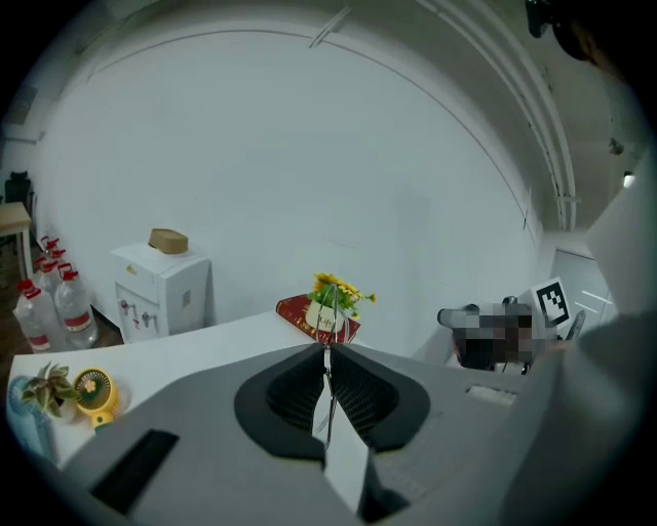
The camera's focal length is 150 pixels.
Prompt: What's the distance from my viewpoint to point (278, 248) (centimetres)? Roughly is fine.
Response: 66 cm

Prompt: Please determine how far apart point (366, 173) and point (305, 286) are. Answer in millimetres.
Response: 605 mm

